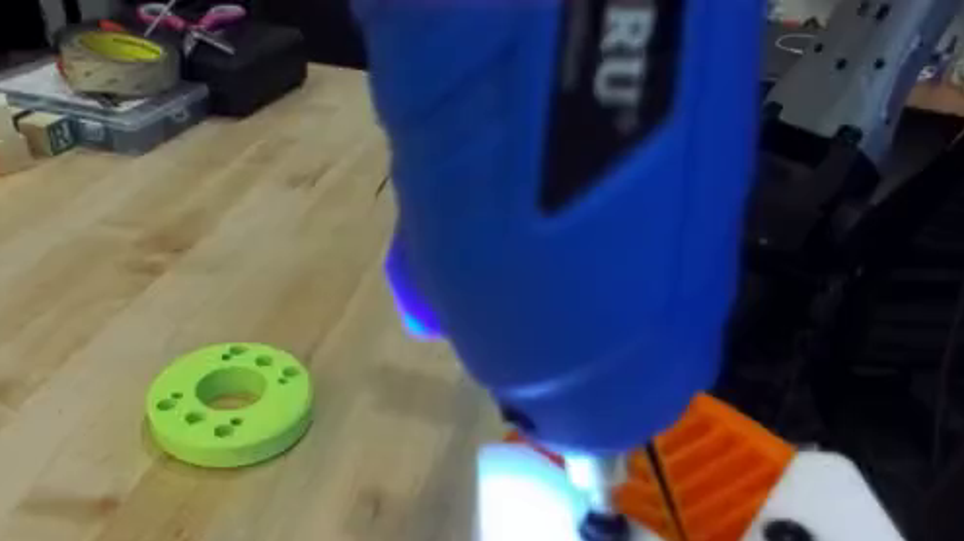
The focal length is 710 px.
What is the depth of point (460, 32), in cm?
9.1
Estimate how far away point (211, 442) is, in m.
0.36
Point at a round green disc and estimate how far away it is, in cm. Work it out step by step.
Pixel: (228, 409)
Edges: (147, 404), (310, 404)
Size in the image = 310 - 147 = 163 px
Physical size ≈ 8.5 cm
Distance = focal length × physical size / size in the image = 710 × 8.5 / 163 = 37.0 cm
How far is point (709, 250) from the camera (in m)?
0.11
